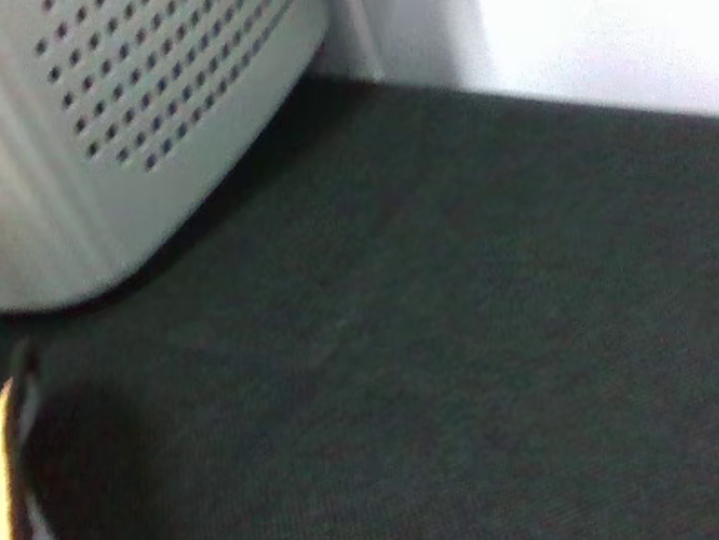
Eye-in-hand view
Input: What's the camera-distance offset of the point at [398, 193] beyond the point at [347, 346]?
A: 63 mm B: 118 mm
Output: A: 63 mm
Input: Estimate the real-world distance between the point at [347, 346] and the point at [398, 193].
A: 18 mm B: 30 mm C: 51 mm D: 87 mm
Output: D: 87 mm
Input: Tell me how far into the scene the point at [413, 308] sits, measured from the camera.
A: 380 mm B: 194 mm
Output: A: 380 mm
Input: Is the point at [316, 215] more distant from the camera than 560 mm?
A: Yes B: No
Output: B: No
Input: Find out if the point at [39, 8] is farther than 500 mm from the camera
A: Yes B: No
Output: B: No
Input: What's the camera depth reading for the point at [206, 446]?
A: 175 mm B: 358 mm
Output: B: 358 mm
